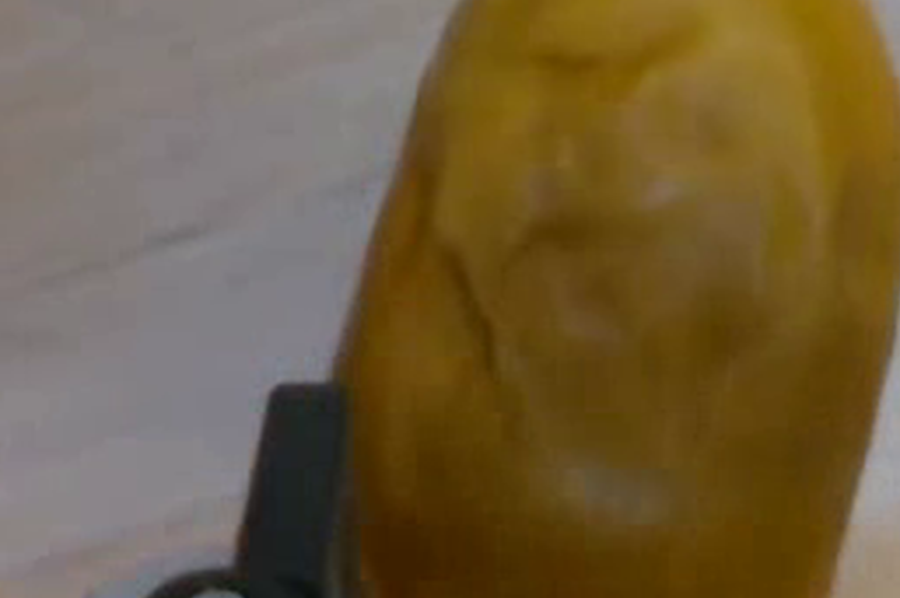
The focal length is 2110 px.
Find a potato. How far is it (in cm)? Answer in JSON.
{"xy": [628, 285], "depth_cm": 19.7}
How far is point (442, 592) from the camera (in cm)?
20.0
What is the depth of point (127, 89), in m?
0.27
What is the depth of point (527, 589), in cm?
19.6
